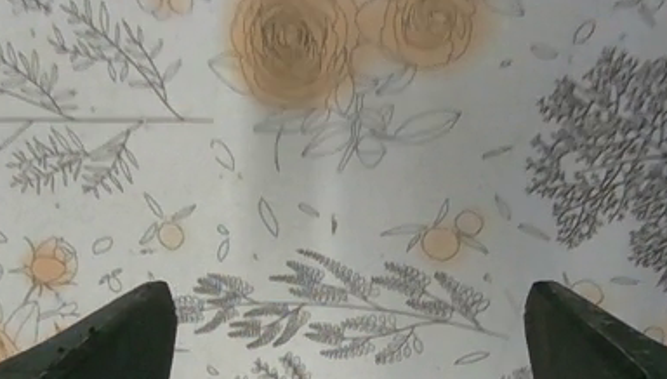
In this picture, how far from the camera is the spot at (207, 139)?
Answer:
24.3 centimeters
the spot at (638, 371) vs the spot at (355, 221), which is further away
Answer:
The spot at (355, 221)
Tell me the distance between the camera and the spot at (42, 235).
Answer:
26.2 centimeters
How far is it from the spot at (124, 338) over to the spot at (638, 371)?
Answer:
7.6 centimeters
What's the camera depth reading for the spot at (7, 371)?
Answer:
9.8 centimeters
